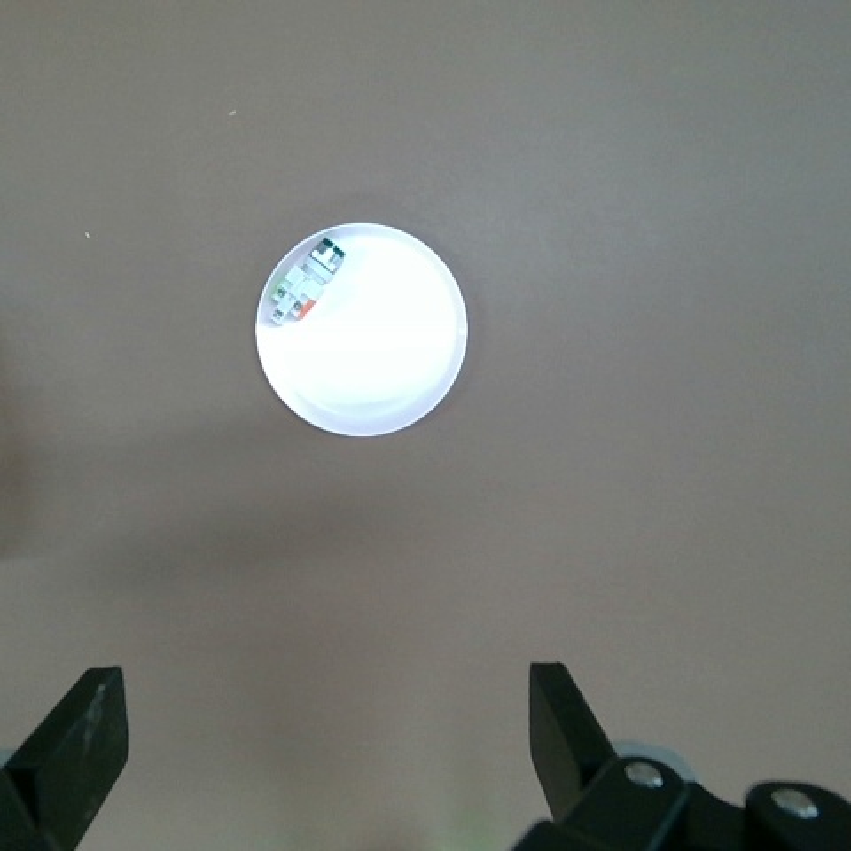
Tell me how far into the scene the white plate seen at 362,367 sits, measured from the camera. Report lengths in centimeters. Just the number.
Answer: 61.8
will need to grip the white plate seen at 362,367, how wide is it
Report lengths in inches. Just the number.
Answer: 7.2
